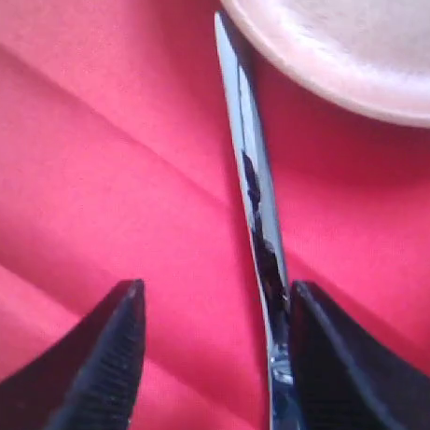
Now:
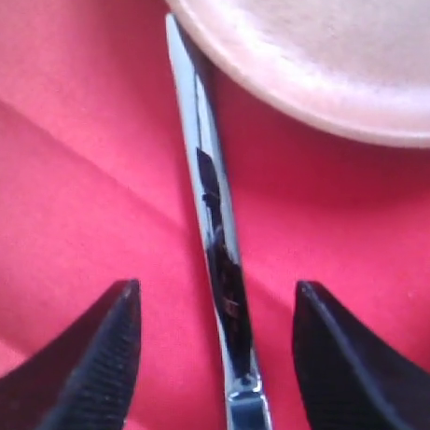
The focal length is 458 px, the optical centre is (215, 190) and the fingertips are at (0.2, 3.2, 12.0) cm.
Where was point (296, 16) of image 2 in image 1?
[331, 13]
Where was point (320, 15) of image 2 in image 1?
[353, 12]
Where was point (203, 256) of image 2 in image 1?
[247, 232]
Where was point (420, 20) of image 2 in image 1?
out of view
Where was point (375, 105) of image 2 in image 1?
[403, 91]
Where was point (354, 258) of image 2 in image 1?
[382, 232]
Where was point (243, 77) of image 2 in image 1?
[286, 66]
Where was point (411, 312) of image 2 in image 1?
out of view
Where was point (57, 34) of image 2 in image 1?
[117, 31]
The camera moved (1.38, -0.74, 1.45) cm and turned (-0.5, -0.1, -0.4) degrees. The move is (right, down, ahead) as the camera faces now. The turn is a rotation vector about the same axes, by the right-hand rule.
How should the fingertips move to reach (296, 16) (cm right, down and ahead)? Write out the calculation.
Match in image 1: (331, 13)
Lens distortion: small
With the camera's turn undone = (331, 13) rotated by (0.5, 0.1, 0.4) degrees = (334, 9)
Shift in x = 334 - 296 = 38 px
Pixels from centre = 334 - 215 = 119 px
Depth = (focal length * move right - pixels from centre * move ahead) / shift = (458 * 1.38 - 119 * 1.45) / 38 = (632.04 - 172.55) / 38 = 459.49 / 38 = 12.1 cm
Right of the camera = (x - centre x) * depth / focal length = (296 - 215) * 12.1 / 458 = 2.1 cm
Down from the camera = (y - centre y) * depth / focal length = (16 - 190) * 12.1 / 458 = -4.6 cm
From the fingertips = (right, down, depth) - fingertips = (2.1, -4.6, 12.1) - (0.2, 3.2, 12.0) = (1.9, -7.8, 0.1) cm
If I closed now, would that point be between the fingertips? no
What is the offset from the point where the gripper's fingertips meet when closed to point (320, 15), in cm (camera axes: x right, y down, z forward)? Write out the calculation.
Match in image 1: (353, 12)
Lens distortion: small
With the camera's turn undone = (353, 12) rotated by (0.5, 0.1, 0.4) degrees = (356, 8)
Shift in x = 356 - 320 = 36 px
Pixels from centre = 356 - 215 = 141 px
Depth = (focal length * move right - pixels from centre * move ahead) / shift = (458 * 1.38 - 141 * 1.45) / 36 = (632.04 - 204.45) / 36 = 427.59 / 36 = 11.9 cm
Right of the camera = (x - centre x) * depth / focal length = (320 - 215) * 11.9 / 458 = 2.7 cm
Down from the camera = (y - centre y) * depth / focal length = (15 - 190) * 11.9 / 458 = -4.5 cm
From the fingertips = (right, down, depth) - fingertips = (2.7, -4.5, 11.9) - (0.2, 3.2, 12.0) = (2.5, -7.7, -0.1) cm
If I closed now, would that point be between the fingertips? no
